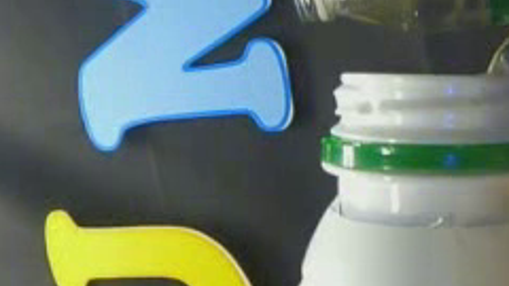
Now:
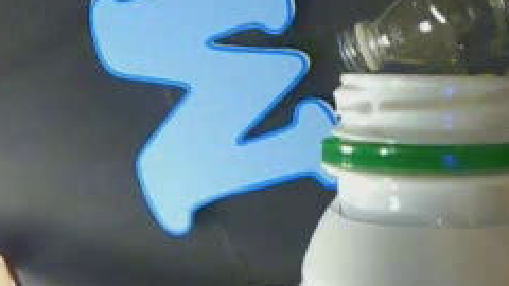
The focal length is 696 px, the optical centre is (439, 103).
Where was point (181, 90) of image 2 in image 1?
[138, 6]
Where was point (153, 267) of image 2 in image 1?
[75, 179]
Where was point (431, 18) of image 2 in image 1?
out of view
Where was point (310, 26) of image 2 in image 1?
out of view
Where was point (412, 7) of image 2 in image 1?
out of view
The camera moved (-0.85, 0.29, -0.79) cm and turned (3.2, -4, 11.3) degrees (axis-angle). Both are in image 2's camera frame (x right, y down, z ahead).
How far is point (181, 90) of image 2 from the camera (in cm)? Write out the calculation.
Match in image 1: (138, 6)
Lens distortion: too large to triangulate
Estimated depth ≈ 84.5 cm
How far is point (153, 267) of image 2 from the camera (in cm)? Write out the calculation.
Match in image 1: (75, 179)
Lens distortion: too large to triangulate
Estimated depth ≈ 85.4 cm
